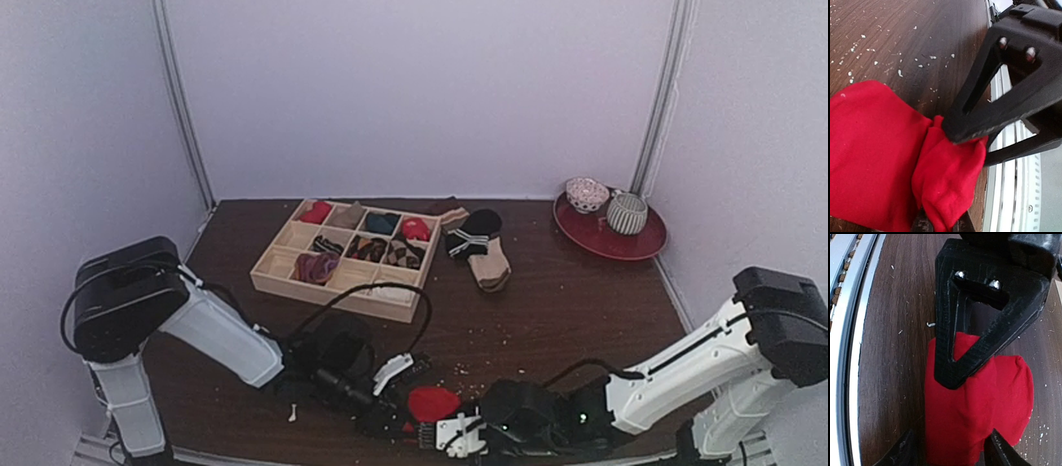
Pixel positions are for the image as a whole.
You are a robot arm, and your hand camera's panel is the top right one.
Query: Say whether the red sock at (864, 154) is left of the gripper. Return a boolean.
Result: true
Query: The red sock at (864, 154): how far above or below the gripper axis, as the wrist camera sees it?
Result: I'd say 35 mm up.
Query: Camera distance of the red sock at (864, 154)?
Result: Maybe 81 mm.
